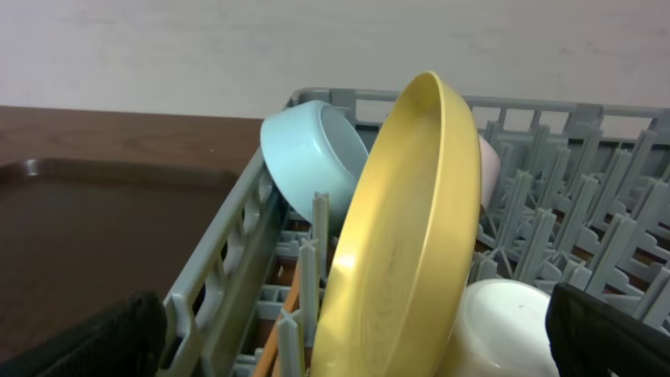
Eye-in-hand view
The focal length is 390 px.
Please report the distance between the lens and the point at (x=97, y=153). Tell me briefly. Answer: The depth is 518mm.
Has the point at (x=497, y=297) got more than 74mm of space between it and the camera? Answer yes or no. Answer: Yes.
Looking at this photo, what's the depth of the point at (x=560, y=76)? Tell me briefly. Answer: 546mm from the camera.
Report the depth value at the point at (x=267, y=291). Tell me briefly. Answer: Depth: 303mm.
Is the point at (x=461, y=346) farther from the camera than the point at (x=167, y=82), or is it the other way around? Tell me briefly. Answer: The point at (x=167, y=82), by depth.
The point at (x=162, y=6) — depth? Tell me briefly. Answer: Looks like 537mm.
